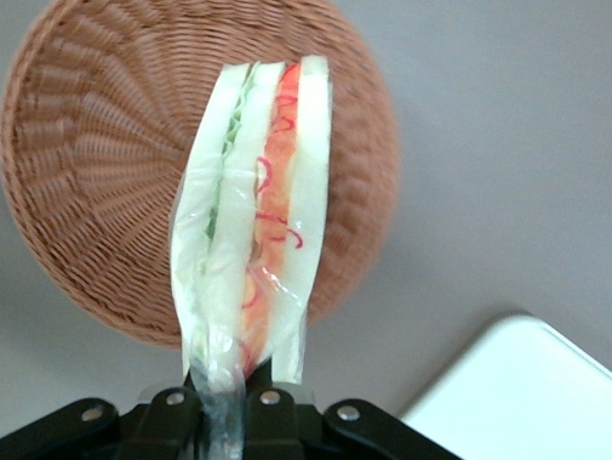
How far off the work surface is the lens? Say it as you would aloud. Thirty-eight centimetres.
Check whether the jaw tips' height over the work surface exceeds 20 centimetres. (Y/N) Y.
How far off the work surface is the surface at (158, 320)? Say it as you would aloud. Four centimetres.
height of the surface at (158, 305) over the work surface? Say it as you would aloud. Three centimetres.
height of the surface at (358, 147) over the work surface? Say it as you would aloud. Three centimetres.
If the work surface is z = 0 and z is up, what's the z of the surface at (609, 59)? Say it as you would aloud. Zero centimetres.
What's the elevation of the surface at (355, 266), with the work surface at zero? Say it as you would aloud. Six centimetres.
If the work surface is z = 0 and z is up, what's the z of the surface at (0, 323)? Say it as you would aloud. Zero centimetres.
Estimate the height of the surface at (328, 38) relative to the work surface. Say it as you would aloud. Six centimetres.
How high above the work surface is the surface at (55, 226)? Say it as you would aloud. Four centimetres.
